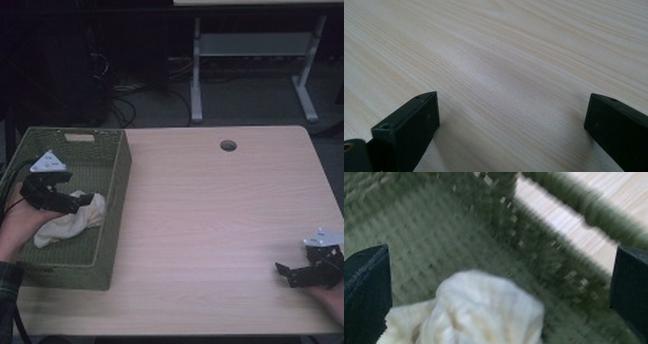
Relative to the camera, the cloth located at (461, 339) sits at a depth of 0.180 m.
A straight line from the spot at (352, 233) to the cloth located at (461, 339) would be 0.158 m long.
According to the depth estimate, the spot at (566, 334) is 0.215 m from the camera.
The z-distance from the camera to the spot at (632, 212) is 0.271 m.
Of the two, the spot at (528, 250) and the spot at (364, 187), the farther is the spot at (364, 187).
